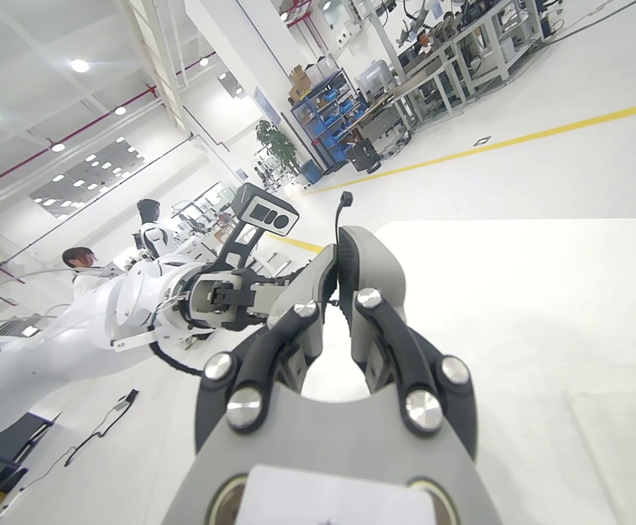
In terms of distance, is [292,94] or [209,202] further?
[209,202]

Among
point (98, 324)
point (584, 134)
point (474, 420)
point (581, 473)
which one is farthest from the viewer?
point (584, 134)

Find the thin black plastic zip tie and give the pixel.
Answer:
[347,199]

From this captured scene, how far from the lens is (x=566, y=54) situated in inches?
83.19

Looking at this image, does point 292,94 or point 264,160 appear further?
point 264,160

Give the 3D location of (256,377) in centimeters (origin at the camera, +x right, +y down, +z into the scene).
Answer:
(-1.7, 3.2, 7.0)

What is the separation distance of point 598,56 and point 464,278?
3.195m

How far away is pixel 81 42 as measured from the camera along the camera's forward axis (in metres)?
4.075

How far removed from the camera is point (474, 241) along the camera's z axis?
0.415 metres

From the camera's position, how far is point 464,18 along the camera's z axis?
8.200 feet

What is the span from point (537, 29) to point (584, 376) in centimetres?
462.8

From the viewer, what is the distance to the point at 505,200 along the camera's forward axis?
1.363 m

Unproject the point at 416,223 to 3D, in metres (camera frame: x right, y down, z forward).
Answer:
(0.256, -0.104, 0.582)

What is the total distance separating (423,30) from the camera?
284.5 centimetres

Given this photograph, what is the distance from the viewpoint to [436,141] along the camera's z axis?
8.834ft

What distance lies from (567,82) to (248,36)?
14.455 ft

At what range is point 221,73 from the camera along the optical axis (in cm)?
576.4

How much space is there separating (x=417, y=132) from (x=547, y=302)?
157.19 inches
